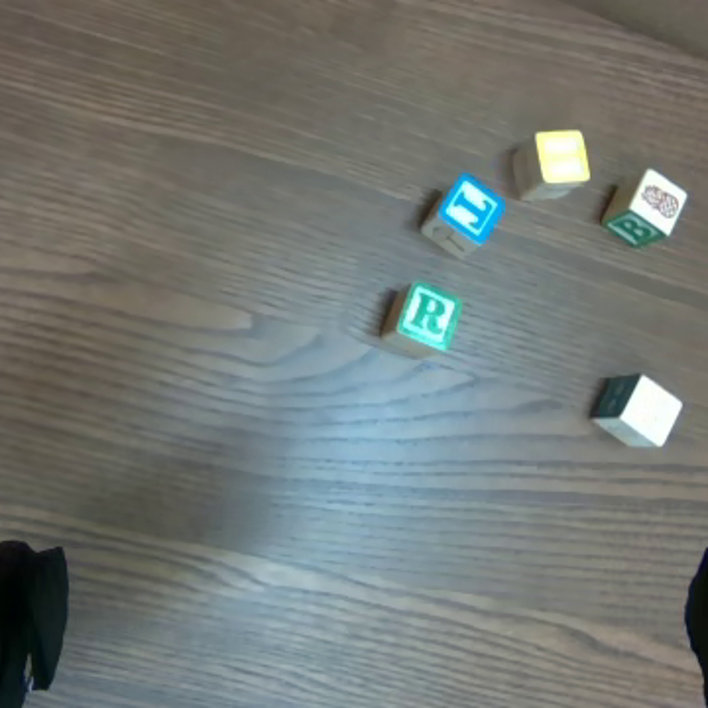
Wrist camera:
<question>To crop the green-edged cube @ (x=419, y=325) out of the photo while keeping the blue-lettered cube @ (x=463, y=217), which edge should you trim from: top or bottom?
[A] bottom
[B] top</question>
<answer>[A]</answer>
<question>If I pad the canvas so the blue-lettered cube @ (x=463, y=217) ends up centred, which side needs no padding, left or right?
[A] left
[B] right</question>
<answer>[A]</answer>
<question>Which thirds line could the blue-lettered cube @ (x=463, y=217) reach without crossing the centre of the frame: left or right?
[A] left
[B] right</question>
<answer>[B]</answer>
